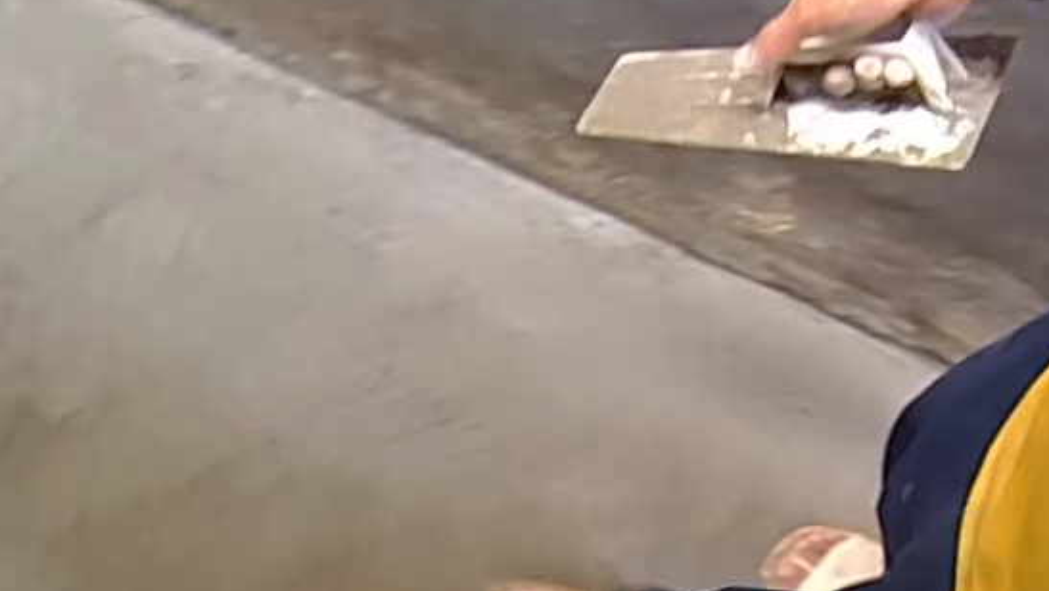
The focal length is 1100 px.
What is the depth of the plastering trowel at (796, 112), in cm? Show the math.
Endpoints: (586, 106), (994, 106)
Actual span ≈ 27.5 cm
Span in the image = 994 − 586 = 408 px
Depth = focal length × actual span ÷ span in the image = 1100 × 27.5 ÷ 408 = 74.1 cm
